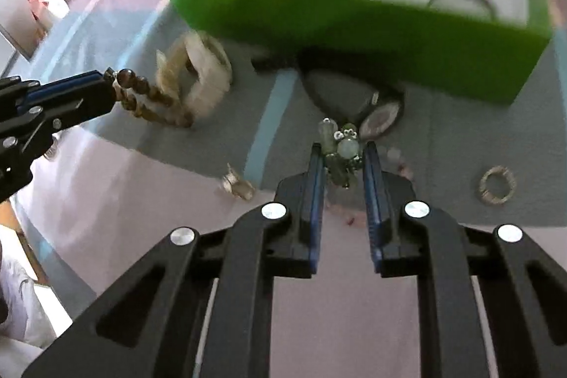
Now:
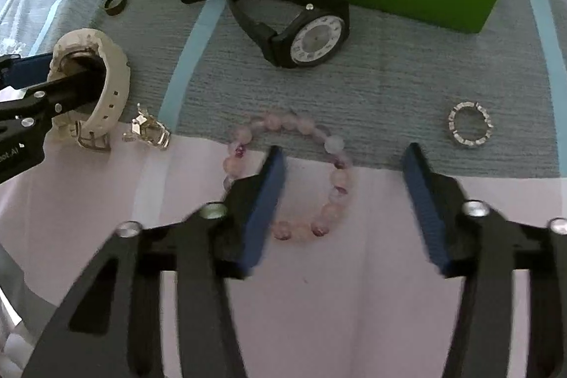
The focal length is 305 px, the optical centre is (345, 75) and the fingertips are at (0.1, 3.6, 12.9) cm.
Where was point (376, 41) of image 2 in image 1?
[426, 117]
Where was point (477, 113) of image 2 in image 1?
[504, 176]
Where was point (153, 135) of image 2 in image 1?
[241, 191]
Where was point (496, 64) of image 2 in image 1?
[524, 132]
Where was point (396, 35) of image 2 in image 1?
[443, 111]
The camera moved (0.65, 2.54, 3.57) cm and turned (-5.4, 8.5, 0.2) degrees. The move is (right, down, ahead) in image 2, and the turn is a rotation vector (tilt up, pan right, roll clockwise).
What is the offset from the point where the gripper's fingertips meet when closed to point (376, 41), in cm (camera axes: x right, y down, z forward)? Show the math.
Same point in image 1: (426, 117)
Lens distortion: small
Without the rotation = (426, 117) rotated by (5.4, -8.5, -0.2) degrees = (379, 87)
Disparity in y = 87 - 41 = 46 px
Pixels from centre = 87 - 75 = 12 px
Depth = (focal length * move down - pixels from centre * move ahead) / disparity = (305 * 2.54 - 12 * 3.57) / 46 = (774.7 - 42.84) / 46 = 731.86 / 46 = 15.9 cm
Right of the camera = (x - centre x) * depth / focal length = (376 - 345) * 15.9 / 305 = 1.6 cm
Down from the camera = (y - centre y) * depth / focal length = (41 - 75) * 15.9 / 305 = -1.8 cm
From the fingertips = (right, down, depth) - fingertips = (1.6, -1.8, 15.9) - (0.1, 3.6, 12.9) = (1.5, -5.4, 3.0) cm
Between the fingers? no
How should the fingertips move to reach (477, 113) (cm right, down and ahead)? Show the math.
Same point in image 1: (504, 176)
Lens distortion: too large to triangulate
Depth by eye ~ 13.6 cm
Right of the camera ~ 6.3 cm
Down from the camera ~ 1.8 cm
From the fingertips = (right, down, depth) - fingertips = (6.3, 1.8, 13.6) - (0.1, 3.6, 12.9) = (6.2, -1.8, 0.7) cm
Between the fingers? no
